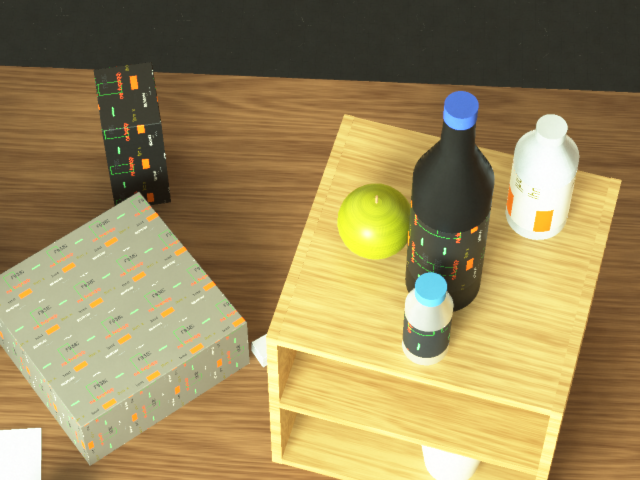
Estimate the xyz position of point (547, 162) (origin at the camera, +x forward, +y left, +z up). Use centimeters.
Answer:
(184.4, -22.1, 7.5)

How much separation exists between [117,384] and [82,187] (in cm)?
34.3

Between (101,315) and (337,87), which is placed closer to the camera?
(101,315)

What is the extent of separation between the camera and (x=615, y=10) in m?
3.506

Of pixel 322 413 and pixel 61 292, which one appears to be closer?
pixel 322 413

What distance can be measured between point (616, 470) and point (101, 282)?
61.4 cm

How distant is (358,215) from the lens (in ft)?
6.173

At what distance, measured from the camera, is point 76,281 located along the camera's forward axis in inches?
84.18

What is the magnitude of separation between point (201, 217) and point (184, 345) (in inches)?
9.82

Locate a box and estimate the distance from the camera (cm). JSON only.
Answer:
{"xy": [132, 132], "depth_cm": 217.4}

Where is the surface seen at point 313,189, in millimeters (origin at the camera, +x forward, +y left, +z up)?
(2320, 8, 62)

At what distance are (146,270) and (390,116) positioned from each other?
16.25 inches

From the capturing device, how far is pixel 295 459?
2.116m

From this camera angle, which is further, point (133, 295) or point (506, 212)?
point (133, 295)

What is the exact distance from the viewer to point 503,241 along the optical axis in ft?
6.374

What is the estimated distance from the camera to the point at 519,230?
194.1 cm

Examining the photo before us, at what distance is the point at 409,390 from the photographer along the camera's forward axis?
200.7 cm

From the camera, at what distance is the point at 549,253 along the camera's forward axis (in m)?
1.935
